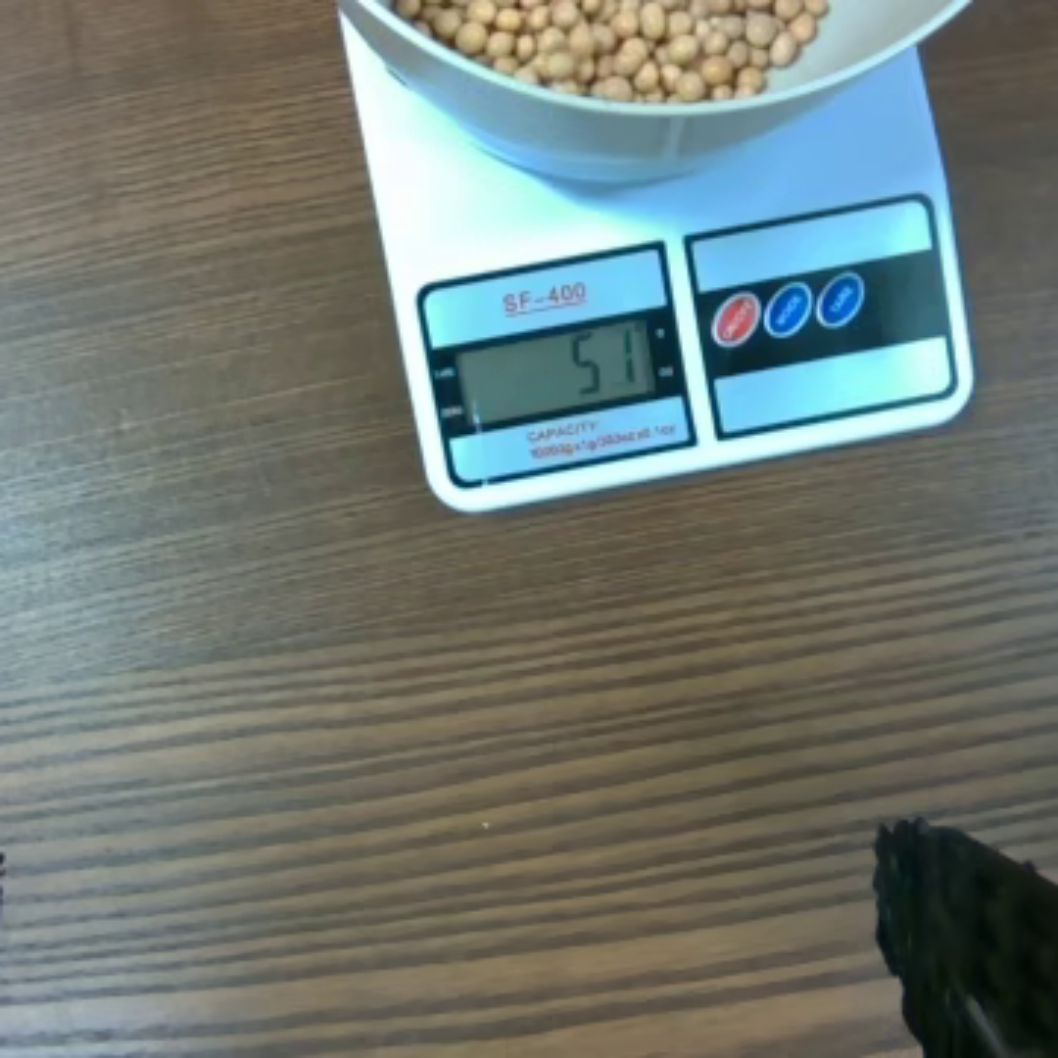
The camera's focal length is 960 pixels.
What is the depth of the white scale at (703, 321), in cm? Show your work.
Actual span: about 15.1 cm
Opposite edges: (390, 272), (942, 170)
Span in the image = sqrt((942 - 390)^2 + (272 - 170)^2) = 561 px
Depth = focal length * actual span / span in the image = 960 * 15.1 / 561 = 25.8 cm
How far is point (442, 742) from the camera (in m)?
0.273
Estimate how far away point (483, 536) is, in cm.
27.5
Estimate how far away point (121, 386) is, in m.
0.277
